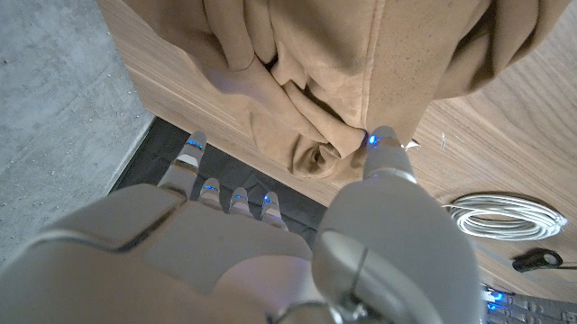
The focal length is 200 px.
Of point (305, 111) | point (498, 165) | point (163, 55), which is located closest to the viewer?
point (305, 111)

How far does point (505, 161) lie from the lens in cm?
28.6

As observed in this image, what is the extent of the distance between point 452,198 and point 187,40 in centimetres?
50.1

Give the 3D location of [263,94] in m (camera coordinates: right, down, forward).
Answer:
(-0.024, -0.077, 0.229)

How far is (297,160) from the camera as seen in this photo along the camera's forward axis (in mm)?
400

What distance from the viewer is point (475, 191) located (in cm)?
35.4

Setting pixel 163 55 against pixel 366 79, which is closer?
pixel 366 79

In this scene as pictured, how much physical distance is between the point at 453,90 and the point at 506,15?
51 millimetres

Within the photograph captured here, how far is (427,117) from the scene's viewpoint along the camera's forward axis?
0.27 metres

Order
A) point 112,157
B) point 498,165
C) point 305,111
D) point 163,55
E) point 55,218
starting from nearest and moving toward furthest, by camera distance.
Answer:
point 305,111
point 498,165
point 163,55
point 55,218
point 112,157

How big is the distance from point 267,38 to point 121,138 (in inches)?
22.05

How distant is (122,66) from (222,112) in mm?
241

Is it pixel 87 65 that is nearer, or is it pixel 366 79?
pixel 366 79

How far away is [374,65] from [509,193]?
1.166 ft

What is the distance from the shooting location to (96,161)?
506mm

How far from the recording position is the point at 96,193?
568 mm

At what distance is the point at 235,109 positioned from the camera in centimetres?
35.8

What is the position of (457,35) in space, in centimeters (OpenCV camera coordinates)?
(12.6, -8.9, 14.6)

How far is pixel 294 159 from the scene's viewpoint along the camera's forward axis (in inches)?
15.86

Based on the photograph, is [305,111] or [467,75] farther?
[305,111]

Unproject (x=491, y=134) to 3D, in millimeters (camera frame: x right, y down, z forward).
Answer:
(270, -39, 261)

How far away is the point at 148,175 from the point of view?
0.64 m

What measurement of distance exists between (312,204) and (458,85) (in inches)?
26.11
